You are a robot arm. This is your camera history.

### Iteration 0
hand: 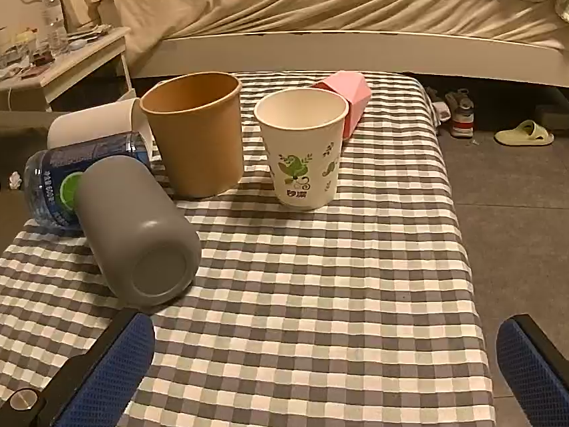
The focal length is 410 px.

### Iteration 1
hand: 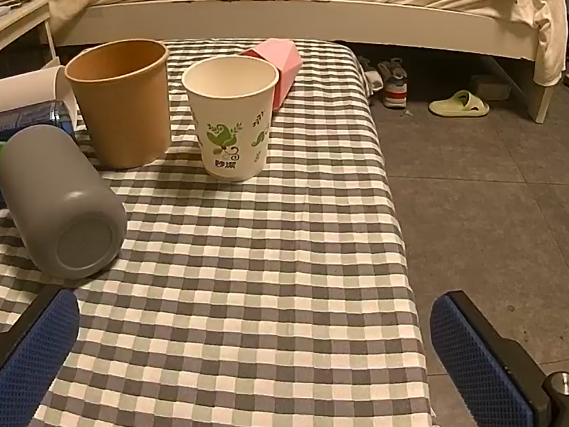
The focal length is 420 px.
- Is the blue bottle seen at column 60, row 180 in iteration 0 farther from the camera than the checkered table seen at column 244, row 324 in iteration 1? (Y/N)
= Y.
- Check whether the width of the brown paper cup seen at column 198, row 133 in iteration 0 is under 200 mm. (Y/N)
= Y.
